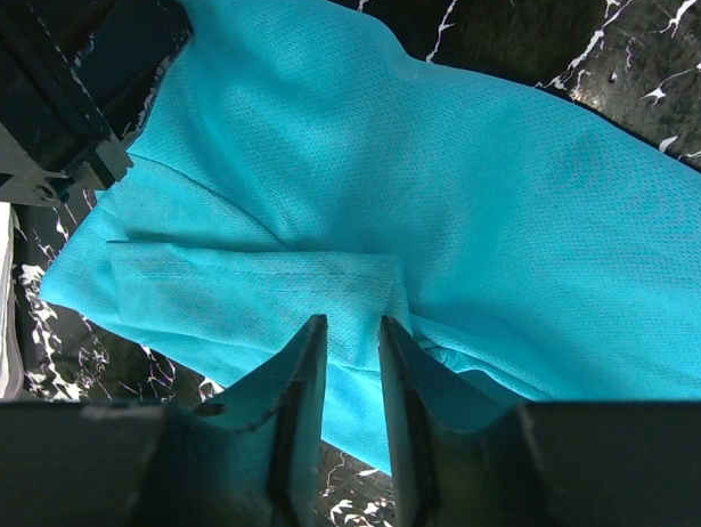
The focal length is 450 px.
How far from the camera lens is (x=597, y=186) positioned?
143 millimetres

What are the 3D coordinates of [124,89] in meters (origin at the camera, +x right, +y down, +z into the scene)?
(-0.065, -0.050, 0.129)

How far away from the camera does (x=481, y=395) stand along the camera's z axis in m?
0.080

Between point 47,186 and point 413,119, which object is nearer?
point 47,186

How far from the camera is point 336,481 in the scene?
11.34 inches

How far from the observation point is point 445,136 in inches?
5.78

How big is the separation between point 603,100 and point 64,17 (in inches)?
5.95

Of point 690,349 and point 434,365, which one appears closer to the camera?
point 434,365

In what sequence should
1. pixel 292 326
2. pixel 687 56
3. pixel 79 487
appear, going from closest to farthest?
pixel 79 487, pixel 687 56, pixel 292 326

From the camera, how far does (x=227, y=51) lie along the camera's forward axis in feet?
0.517

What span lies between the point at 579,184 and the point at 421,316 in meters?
0.072

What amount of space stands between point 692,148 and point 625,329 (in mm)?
66

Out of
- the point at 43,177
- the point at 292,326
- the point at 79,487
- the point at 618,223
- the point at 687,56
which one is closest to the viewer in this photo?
the point at 79,487

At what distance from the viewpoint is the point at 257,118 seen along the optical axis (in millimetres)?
159

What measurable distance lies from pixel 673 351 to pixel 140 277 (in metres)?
0.219

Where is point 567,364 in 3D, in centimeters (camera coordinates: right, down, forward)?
(8.6, 4.0, 17.5)

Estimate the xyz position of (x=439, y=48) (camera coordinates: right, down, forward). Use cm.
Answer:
(2.9, -7.0, 14.5)

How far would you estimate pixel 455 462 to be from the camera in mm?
49

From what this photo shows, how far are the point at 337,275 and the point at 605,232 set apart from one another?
0.093 meters

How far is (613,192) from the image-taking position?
142 mm

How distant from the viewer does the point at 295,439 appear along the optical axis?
8.3cm

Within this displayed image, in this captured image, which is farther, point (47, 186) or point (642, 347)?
point (642, 347)
